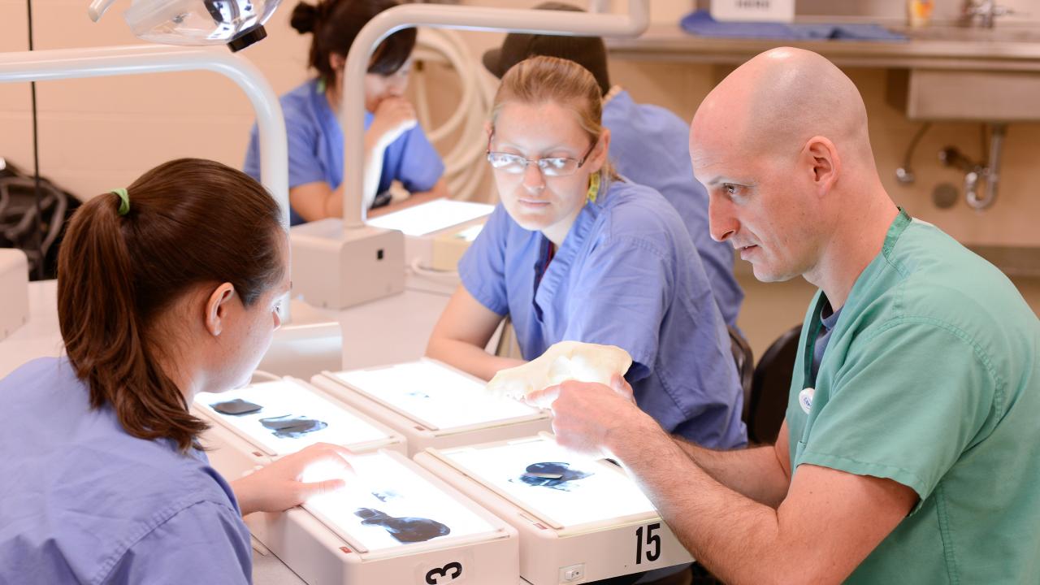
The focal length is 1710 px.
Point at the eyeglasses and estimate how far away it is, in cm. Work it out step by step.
Location: (542, 162)
Edges: (487, 162), (583, 163)
Size in the image = sqrt((583 - 487)^2 + (163 - 162)^2) = 96 px
Real size: about 15.2 cm
Distance from the camera = focal length * real size / size in the image = 1710 * 15.2 / 96 = 270.8 cm
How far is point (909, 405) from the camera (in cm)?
199.7
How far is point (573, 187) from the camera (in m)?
2.727
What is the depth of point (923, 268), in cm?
205.4
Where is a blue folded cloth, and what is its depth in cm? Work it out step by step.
Location: (783, 32)
Edges: (679, 23), (906, 37)
Size in the image = sqrt((906 - 679)^2 + (37 - 23)^2) = 227 px
Real size: about 62.3 cm
Distance from the camera = focal length * real size / size in the image = 1710 * 62.3 / 227 = 469.3 cm
